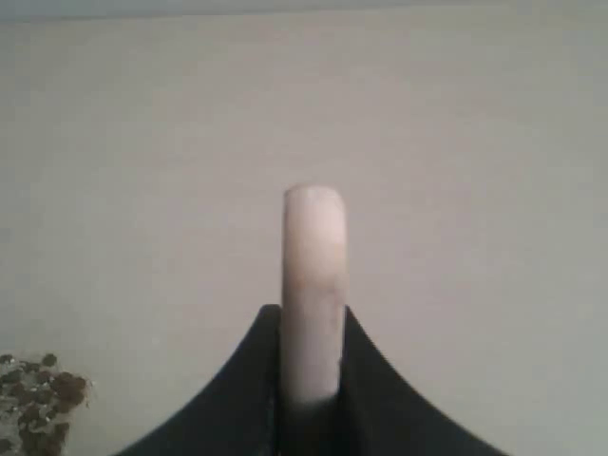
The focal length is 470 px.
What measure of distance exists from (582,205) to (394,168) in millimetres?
128

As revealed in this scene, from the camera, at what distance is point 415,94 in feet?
1.30

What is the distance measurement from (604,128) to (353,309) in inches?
9.21

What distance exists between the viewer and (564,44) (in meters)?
0.41

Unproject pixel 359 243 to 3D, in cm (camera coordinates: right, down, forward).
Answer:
(4.0, 2.4, 32.6)

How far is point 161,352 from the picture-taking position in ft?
0.99

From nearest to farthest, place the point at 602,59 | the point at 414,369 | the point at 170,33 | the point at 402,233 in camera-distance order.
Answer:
the point at 414,369
the point at 402,233
the point at 602,59
the point at 170,33

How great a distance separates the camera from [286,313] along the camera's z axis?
8.5cm

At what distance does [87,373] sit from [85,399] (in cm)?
1.6

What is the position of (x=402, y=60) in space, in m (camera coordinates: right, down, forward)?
(0.089, -0.133, 0.421)

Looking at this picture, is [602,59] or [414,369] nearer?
[414,369]

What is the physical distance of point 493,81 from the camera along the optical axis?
393mm

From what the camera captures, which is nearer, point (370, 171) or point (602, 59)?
point (370, 171)

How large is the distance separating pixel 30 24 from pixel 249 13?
25.1cm

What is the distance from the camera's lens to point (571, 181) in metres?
0.33

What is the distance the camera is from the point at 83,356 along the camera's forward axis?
1.010 ft

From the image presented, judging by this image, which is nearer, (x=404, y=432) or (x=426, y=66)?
(x=404, y=432)

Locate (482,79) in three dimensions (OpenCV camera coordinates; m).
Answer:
(0.151, -0.109, 0.396)

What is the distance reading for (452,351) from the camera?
10.98 inches

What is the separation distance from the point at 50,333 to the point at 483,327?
0.28m

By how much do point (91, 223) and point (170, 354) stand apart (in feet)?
0.43

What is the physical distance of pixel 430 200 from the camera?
338mm

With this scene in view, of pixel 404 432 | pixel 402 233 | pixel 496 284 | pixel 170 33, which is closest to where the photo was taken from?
pixel 404 432
